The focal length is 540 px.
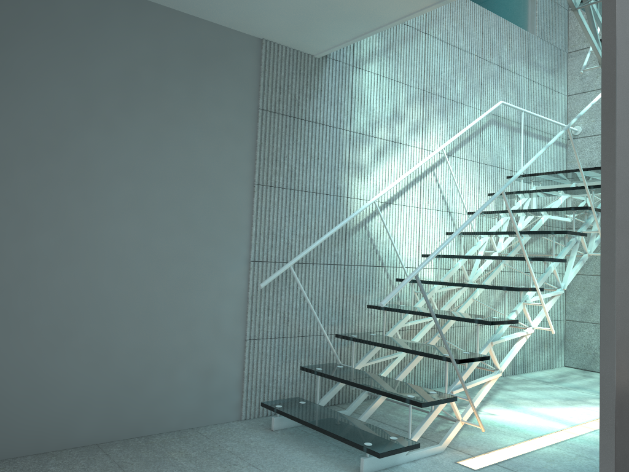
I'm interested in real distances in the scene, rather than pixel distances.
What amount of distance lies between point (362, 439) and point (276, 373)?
79 cm

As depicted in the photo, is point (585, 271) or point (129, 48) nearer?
point (129, 48)

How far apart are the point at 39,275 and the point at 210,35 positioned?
1401mm

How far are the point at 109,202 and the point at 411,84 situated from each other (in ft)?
7.08

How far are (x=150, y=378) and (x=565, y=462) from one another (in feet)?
6.17

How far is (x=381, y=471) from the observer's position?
86.0 inches

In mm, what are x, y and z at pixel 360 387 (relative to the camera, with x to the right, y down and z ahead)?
(214, 784, 2507)

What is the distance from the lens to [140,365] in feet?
8.09

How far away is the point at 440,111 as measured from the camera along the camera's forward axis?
3838 mm

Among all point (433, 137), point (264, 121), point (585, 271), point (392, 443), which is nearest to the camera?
point (392, 443)

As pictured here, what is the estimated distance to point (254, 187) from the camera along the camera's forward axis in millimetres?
2863

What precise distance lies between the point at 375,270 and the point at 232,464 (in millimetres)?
1539

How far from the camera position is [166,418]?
2532mm

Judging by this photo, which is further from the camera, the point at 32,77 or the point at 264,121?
the point at 264,121

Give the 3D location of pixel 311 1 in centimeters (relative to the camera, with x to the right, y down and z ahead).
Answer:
(-1, -98, 248)

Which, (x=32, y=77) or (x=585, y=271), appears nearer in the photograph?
(x=32, y=77)

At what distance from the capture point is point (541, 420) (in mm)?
3037

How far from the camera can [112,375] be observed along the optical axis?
94.0 inches

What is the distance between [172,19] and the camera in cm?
262

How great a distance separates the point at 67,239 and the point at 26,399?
65 centimetres

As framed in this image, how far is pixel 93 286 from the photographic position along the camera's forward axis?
235cm

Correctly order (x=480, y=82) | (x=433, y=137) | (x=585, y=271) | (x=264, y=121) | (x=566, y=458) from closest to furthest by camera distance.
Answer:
(x=566, y=458)
(x=264, y=121)
(x=433, y=137)
(x=480, y=82)
(x=585, y=271)

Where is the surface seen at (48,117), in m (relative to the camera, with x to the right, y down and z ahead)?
(-1.10, -0.42, 2.26)
